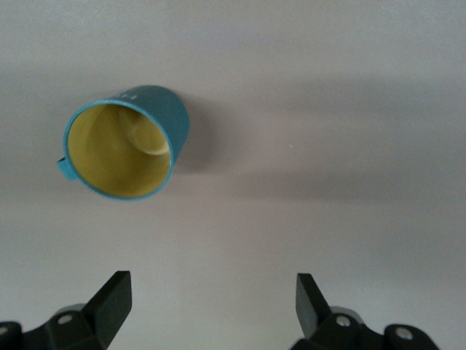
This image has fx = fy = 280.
Give the along-axis distance from the fingertip plane to the cup. Use millimetres. 151 mm
what sideways move puts the gripper in line with the cup (millimetres)? left: 106 mm
Which one, up or down in the camera frame, makes the tool point straight at the cup? up
